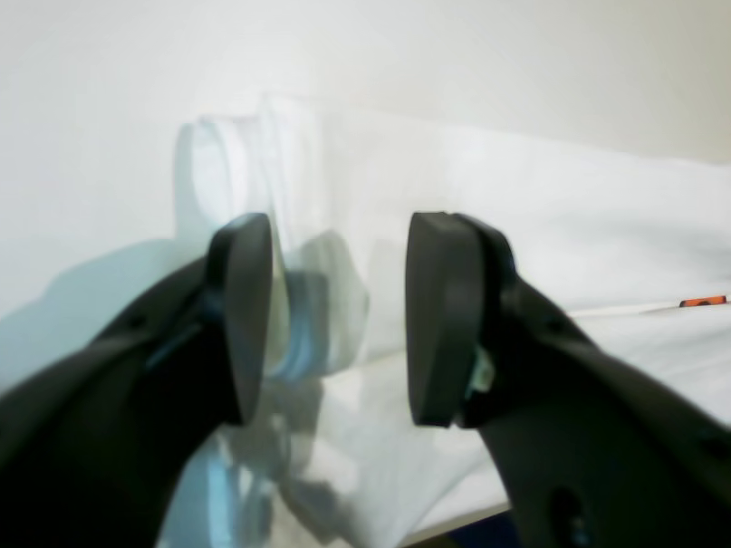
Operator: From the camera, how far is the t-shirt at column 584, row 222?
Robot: Roughly 231 mm from the viewpoint.
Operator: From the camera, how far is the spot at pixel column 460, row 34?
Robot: Roughly 188 mm from the viewpoint.
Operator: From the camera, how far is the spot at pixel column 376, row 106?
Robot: Roughly 178 mm from the viewpoint.
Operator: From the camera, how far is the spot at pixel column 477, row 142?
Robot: Roughly 200 mm from the viewpoint.
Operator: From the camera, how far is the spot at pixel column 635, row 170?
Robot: Roughly 240 mm from the viewpoint.
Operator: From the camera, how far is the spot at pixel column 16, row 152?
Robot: Roughly 133 mm from the viewpoint.
